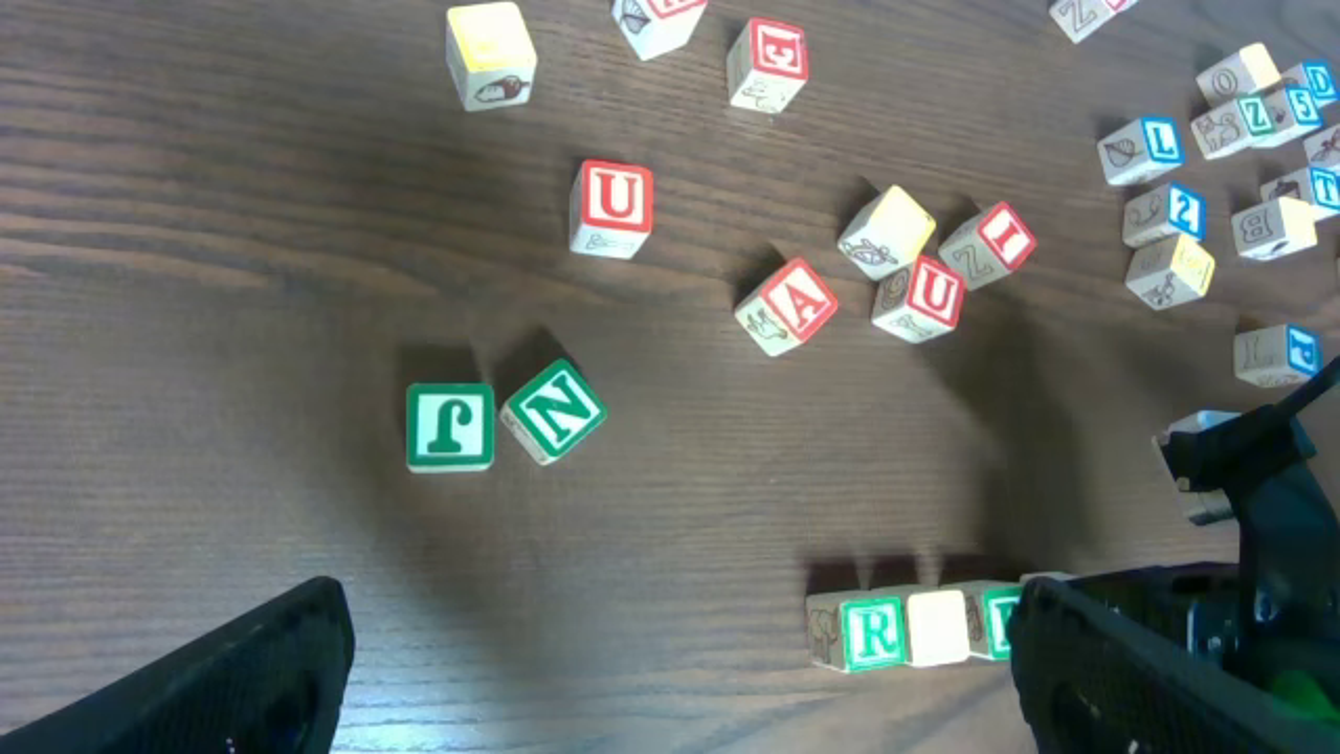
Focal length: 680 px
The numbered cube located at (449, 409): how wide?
1.2 inches
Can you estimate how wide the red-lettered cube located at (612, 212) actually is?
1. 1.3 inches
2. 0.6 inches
1
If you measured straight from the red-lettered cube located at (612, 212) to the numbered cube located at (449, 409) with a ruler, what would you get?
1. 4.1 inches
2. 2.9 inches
1
